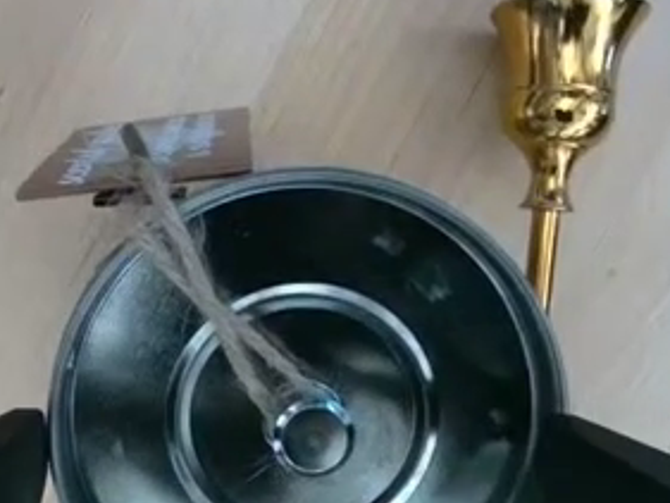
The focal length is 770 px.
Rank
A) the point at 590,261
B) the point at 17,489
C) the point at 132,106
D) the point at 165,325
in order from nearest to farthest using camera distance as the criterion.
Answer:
the point at 17,489 → the point at 165,325 → the point at 132,106 → the point at 590,261

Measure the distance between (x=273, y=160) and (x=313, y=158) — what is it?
0.010m

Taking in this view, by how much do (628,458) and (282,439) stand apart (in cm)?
4.5

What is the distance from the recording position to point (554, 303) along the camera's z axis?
0.688ft

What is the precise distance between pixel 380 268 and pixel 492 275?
1.6cm

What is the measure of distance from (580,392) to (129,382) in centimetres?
13.9

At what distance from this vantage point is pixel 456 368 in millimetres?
120

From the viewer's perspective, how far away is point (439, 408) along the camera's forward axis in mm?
120

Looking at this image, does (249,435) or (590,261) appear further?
(590,261)

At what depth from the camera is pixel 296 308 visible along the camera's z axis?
11.7 cm

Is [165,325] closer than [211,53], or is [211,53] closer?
[165,325]

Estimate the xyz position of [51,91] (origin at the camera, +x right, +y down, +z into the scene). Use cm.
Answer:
(-6.9, -3.9, 18.4)

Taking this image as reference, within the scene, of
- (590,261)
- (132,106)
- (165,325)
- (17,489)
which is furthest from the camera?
(590,261)

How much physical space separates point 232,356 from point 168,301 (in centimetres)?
1.3

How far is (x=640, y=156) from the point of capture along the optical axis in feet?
0.690

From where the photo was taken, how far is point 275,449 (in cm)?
11.2

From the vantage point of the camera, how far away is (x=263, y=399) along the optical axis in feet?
0.371

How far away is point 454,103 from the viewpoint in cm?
20.1

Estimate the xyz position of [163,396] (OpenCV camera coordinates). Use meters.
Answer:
(-0.026, 0.022, 0.114)

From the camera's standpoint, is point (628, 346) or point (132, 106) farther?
point (628, 346)

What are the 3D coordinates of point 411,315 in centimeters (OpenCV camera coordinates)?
(1.1, 1.0, 11.9)

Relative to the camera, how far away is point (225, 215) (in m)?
0.116

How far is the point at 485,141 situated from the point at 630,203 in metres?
0.041
